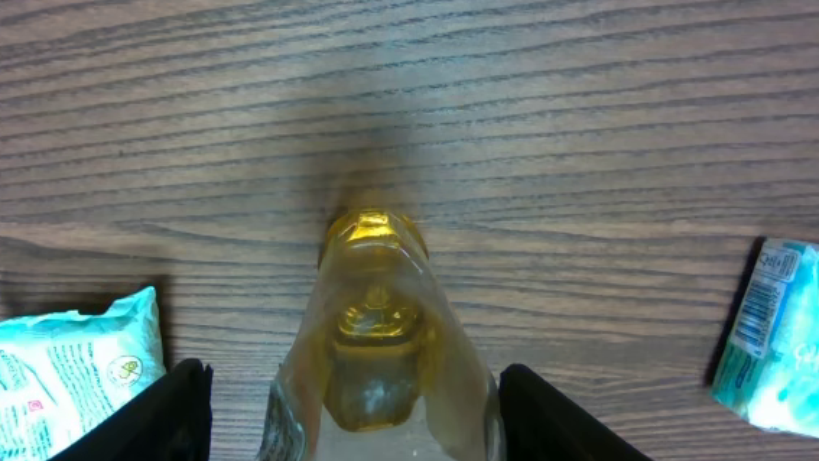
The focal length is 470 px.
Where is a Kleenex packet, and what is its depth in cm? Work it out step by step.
Pixel: (773, 377)
Edges: (772, 239), (772, 429)
Apparent size = 429 − 239 = 190 px
Real size ≈ 7.7 cm
Depth = focal length × real size / apparent size = 470 × 7.7 / 190 = 19.0 cm
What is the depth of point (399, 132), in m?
0.193
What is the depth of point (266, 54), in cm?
18.8
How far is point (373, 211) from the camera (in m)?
0.199
